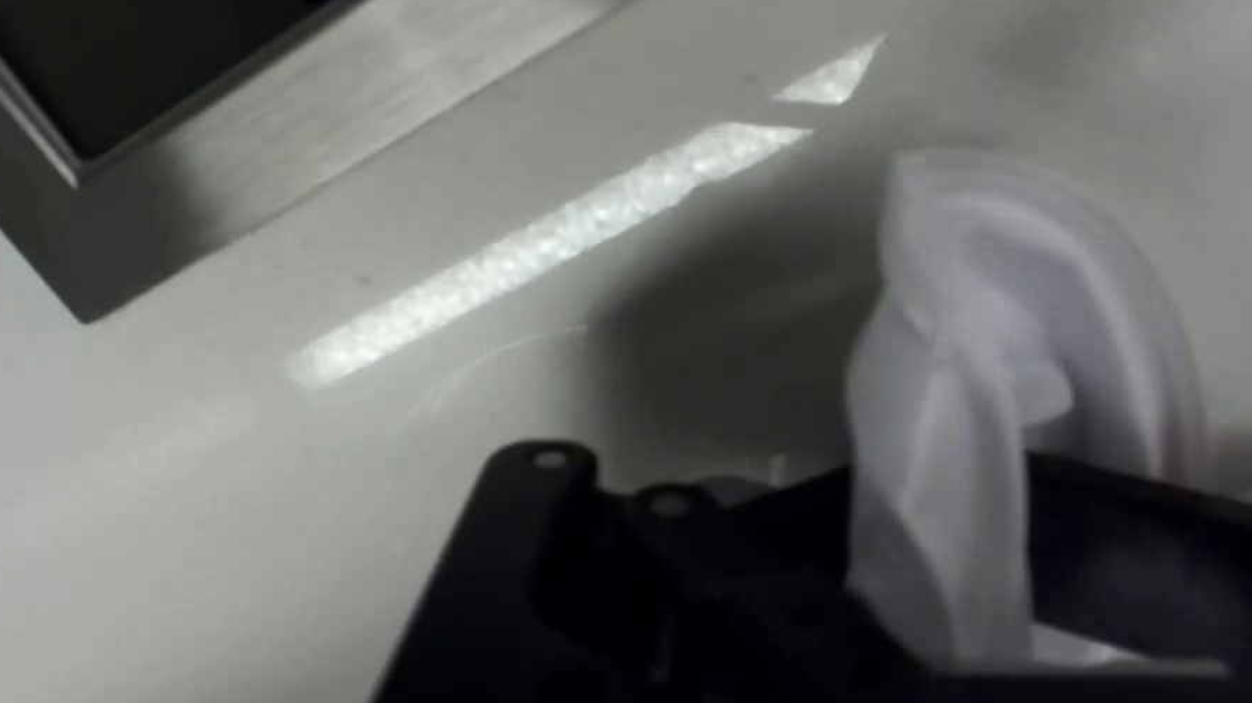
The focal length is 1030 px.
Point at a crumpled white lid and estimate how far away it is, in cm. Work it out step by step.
Position in the image: (962, 345)
Opposite edges: (847, 409), (1203, 409)
Size in pixels = 1203 - 847 = 356 px
Physical size ~ 4.9 cm
Distance from the camera = focal length * physical size / size in pixels = 1030 * 4.9 / 356 = 14.2 cm
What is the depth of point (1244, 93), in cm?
11.9
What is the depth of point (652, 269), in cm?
14.0
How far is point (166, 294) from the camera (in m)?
0.152
